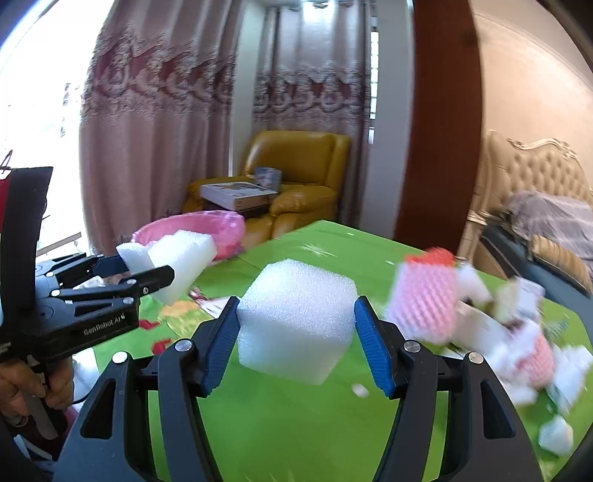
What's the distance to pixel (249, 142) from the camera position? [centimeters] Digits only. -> 190
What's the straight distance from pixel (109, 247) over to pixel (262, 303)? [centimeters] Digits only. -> 134
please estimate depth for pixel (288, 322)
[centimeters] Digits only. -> 11
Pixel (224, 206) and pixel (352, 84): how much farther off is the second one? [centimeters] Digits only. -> 29
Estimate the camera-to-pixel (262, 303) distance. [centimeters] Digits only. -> 12
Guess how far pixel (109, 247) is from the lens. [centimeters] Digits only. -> 96
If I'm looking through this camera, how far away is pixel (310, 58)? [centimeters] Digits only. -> 151
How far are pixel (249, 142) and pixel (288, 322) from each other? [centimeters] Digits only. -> 209
